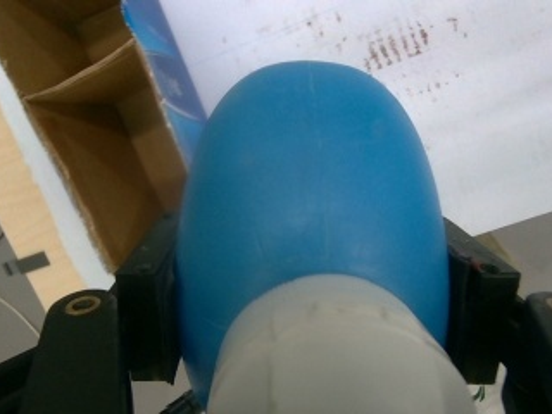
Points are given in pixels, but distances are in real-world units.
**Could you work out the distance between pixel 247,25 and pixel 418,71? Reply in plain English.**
The 3D distance between pixel 247,25 and pixel 418,71 comes to 19.5 cm.

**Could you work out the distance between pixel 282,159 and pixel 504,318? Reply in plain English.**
The 3D distance between pixel 282,159 and pixel 504,318 comes to 5.4 cm.

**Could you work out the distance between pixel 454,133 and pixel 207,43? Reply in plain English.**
The 3D distance between pixel 454,133 and pixel 207,43 comes to 29.7 cm.

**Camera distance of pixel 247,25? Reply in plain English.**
From the lens, pixel 247,25 is about 40.9 cm away.

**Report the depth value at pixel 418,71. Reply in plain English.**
The distance from the camera to pixel 418,71 comes out to 41.9 cm.

